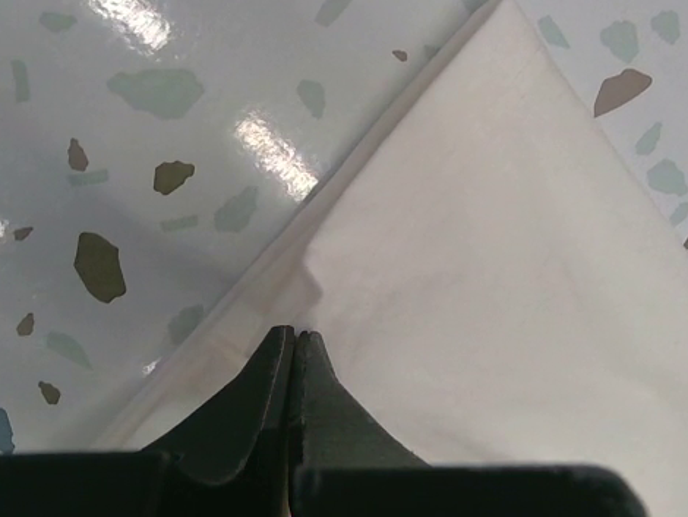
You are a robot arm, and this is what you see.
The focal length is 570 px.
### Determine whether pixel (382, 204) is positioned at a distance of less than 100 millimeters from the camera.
nope

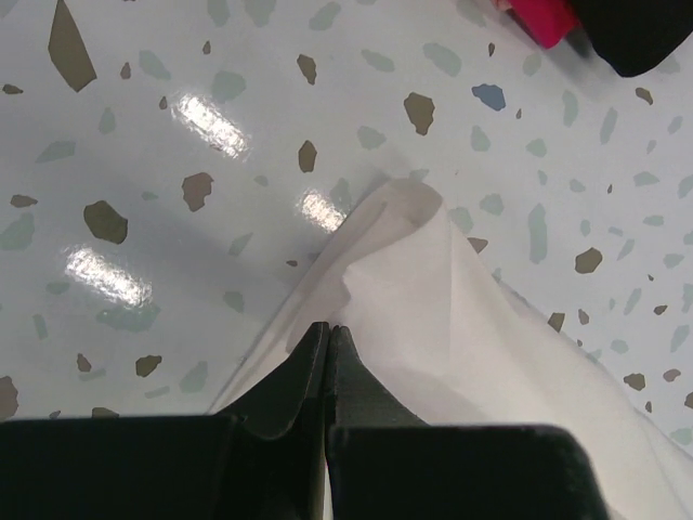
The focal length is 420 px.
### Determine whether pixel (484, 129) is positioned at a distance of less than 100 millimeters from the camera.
nope

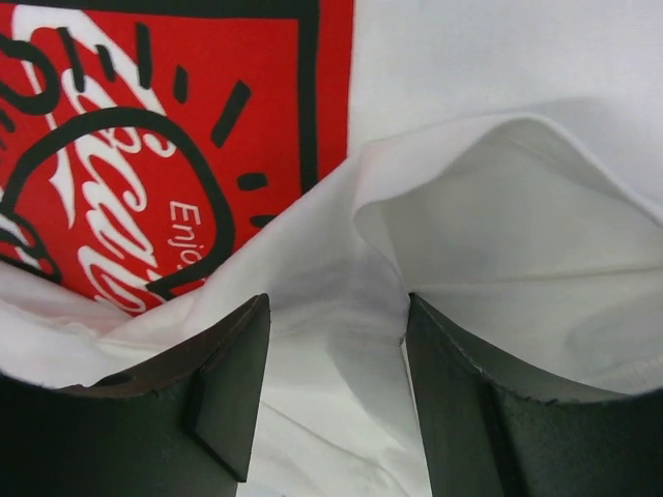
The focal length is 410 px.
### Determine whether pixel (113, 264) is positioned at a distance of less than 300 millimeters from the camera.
yep

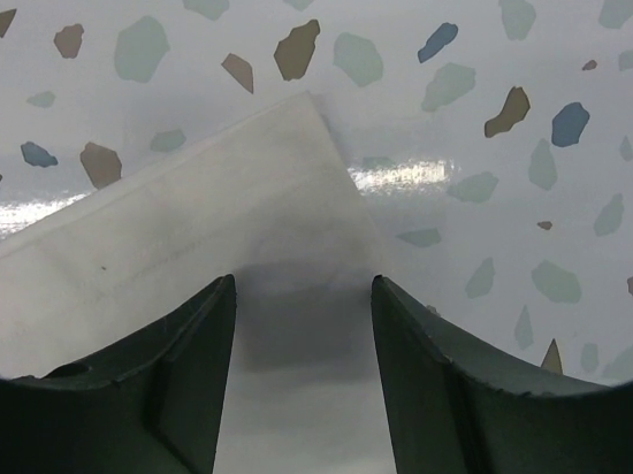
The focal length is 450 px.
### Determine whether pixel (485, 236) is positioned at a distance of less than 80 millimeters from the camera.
nope

